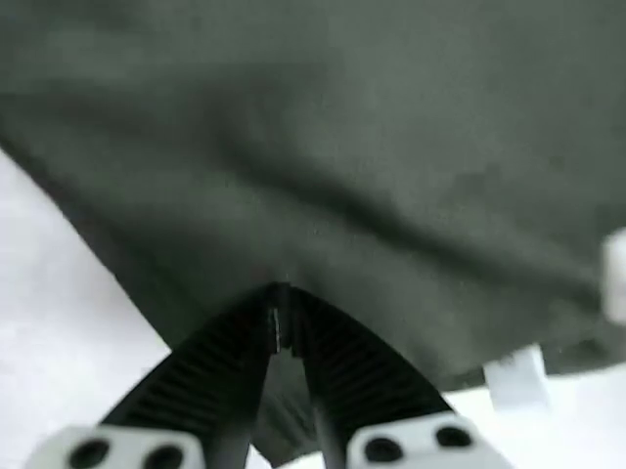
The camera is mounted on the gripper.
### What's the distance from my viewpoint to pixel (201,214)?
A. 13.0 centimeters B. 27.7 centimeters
A

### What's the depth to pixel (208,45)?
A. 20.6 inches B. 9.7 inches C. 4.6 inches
C

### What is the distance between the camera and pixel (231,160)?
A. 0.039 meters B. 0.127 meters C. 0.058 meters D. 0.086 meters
B

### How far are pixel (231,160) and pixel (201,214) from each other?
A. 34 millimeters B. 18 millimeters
B

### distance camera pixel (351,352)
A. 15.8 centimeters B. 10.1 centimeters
B

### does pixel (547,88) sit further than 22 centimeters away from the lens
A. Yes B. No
B

